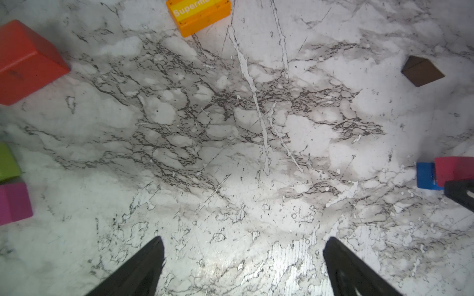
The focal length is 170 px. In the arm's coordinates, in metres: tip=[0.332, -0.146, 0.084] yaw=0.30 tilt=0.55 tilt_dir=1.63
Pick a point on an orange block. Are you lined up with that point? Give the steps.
Orange block: at (193, 14)
Spot straight below the gripper: (231, 209)
Offset right in the image ≈ -0.039 m
Offset up in the image ≈ 0.182 m
Image right, in the arm's axes = (cos(yaw), sin(yaw)) = (cos(0.30), sin(0.30)) = (0.955, 0.296)
Image up, in the arm's axes = (-sin(yaw), cos(yaw)) = (-0.296, 0.955)
Move = offset right × image right + offset up × image up = -0.039 × (0.955, 0.296) + 0.182 × (-0.296, 0.955) = (-0.091, 0.162) m
Target = tip + move = (0.332, -0.146) + (-0.091, 0.162) = (0.241, 0.016) m
Length of the move = √((-0.091)² + 0.162²) = 0.186 m
Lined up (within 0.02 m)? 0.186 ≥ 0.02, so no
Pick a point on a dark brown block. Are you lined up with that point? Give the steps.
Dark brown block: at (420, 71)
Spot straight below the gripper: (231, 209)
Offset right in the image ≈ 0.220 m
Offset up in the image ≈ 0.145 m
Image right, in the arm's axes = (cos(yaw), sin(yaw)) = (cos(0.30), sin(0.30)) = (0.955, 0.296)
Image up, in the arm's axes = (-sin(yaw), cos(yaw)) = (-0.296, 0.955)
Move = offset right × image right + offset up × image up = 0.220 × (0.955, 0.296) + 0.145 × (-0.296, 0.955) = (0.167, 0.204) m
Target = tip + move = (0.332, -0.146) + (0.167, 0.204) = (0.499, 0.058) m
Length of the move = √(0.167² + 0.204²) = 0.264 m
Lined up (within 0.02 m)? 0.264 ≥ 0.02, so no
